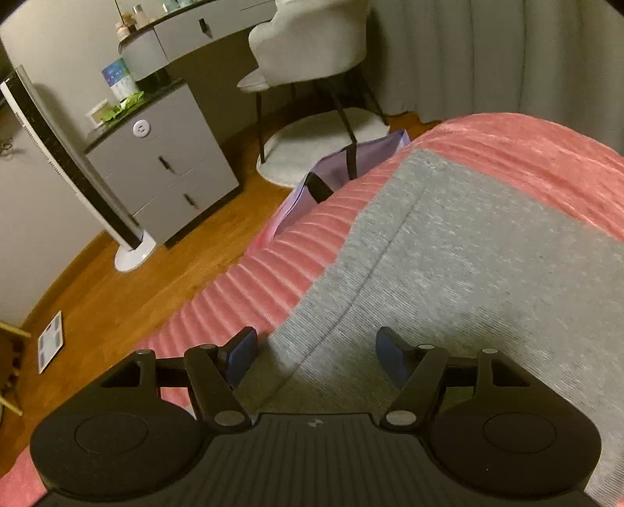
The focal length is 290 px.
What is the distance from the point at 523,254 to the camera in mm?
146

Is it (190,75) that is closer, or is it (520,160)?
(520,160)

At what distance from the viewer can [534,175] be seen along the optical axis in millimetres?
177

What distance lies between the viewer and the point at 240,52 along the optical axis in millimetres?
836

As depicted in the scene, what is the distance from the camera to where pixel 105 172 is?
77.2cm

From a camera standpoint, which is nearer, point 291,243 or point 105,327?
point 291,243

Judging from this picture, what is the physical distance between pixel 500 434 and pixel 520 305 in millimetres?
117

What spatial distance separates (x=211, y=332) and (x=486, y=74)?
988mm

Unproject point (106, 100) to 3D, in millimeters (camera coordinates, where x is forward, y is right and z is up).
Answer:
(823, -889, 696)

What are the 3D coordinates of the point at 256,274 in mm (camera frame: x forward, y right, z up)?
(211, -45, -6)

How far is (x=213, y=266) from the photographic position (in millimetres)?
1001

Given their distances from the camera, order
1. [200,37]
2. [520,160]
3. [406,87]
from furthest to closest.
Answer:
[406,87] > [200,37] > [520,160]

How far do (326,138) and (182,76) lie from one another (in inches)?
25.20

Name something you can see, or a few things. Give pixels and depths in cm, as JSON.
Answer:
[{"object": "pink ribbed bedspread", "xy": [273, 265], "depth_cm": 21.2}]

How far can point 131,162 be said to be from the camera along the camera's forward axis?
2.658 ft

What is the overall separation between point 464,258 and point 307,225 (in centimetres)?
12.2

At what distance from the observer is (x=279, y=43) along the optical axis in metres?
0.673

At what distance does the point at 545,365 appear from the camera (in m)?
0.110
